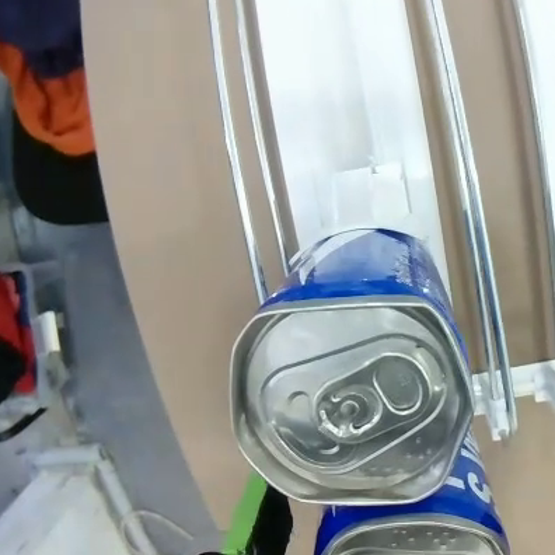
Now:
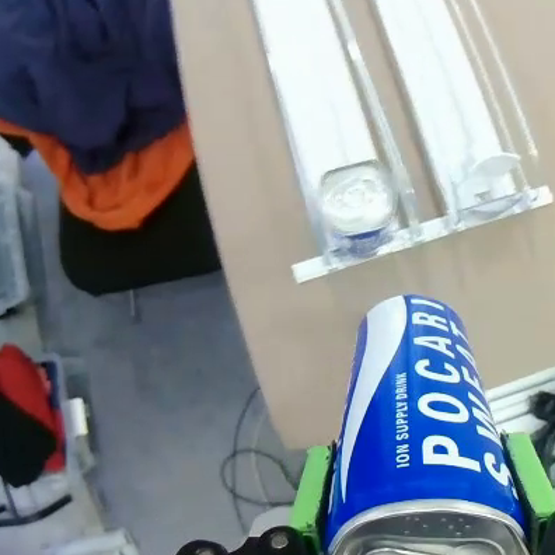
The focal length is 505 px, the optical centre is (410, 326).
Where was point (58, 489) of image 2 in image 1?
[28, 410]
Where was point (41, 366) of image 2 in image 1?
[10, 277]
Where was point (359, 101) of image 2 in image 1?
[427, 119]
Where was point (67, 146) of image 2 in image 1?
[17, 46]
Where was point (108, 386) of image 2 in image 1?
[84, 294]
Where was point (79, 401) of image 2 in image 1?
[51, 314]
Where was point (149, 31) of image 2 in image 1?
out of view
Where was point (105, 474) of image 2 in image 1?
[80, 387]
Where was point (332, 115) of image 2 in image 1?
[367, 145]
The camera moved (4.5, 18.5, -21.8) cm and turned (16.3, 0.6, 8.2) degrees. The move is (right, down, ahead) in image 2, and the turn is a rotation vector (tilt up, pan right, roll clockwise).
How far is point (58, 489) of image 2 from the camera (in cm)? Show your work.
Same point in image 1: (28, 410)
Lens distortion: too large to triangulate
Depth by eye ~ 118.3 cm
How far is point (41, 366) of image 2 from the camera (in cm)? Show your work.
Same point in image 1: (10, 277)
Lens distortion: too large to triangulate
Depth by eye ~ 115.7 cm
